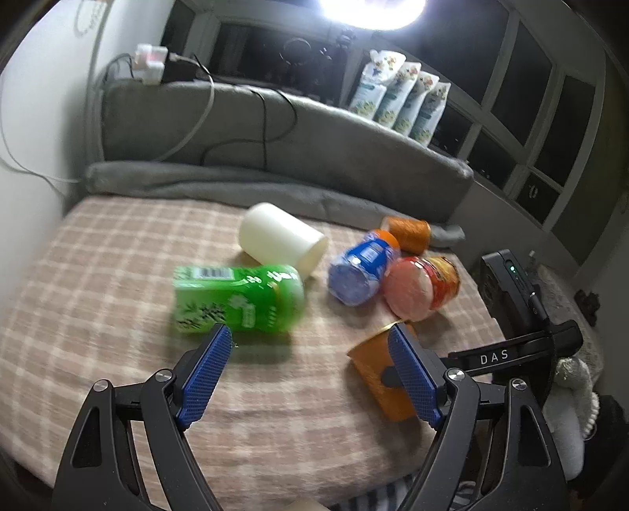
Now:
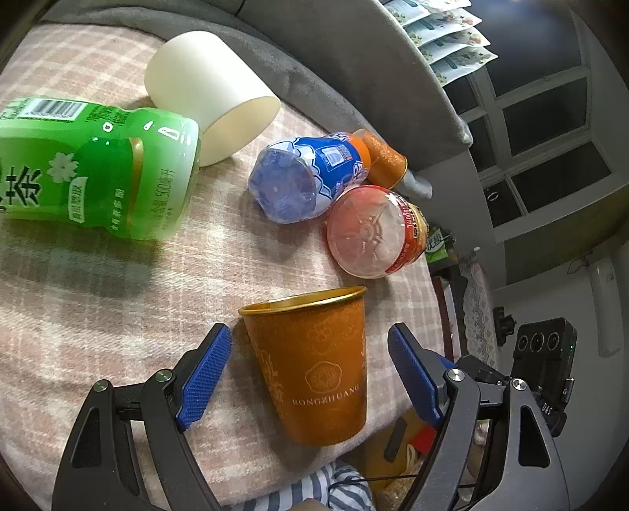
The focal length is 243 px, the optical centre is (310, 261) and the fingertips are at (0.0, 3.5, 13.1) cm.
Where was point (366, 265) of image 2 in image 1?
[417, 310]
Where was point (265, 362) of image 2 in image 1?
[368, 372]
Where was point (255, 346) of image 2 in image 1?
[360, 367]
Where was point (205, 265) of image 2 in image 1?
[318, 339]
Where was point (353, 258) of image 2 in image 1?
[409, 310]
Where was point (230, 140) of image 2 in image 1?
[309, 266]
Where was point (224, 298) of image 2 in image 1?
[334, 354]
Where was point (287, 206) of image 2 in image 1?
[355, 295]
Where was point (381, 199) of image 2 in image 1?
[409, 267]
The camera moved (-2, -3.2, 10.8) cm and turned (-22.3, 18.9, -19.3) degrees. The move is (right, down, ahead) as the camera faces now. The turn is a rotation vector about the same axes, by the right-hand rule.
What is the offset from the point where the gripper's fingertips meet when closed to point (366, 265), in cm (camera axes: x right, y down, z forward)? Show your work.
Match in image 1: (417, 310)
Lens distortion: too large to triangulate
Depth ~ 20.6 cm
Right of the camera ~ 4.9 cm
Down from the camera ~ 0.3 cm
Offset = (right, down, depth) - fingertips = (4.9, 0.3, 20.6) - (0.0, 3.5, 13.1) = (4.9, -3.2, 7.5) cm
Would closing now pinch that exact spot? no
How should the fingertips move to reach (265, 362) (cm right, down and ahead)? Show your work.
Match in image 1: (368, 372)
Lens distortion: too large to triangulate
Depth ~ 11.1 cm
Right of the camera ~ -2.2 cm
Down from the camera ~ 5.0 cm
Offset = (right, down, depth) - fingertips = (-2.2, 5.0, 11.1) - (0.0, 3.5, 13.1) = (-2.2, 1.5, -2.0) cm
Would closing now pinch that exact spot? maybe
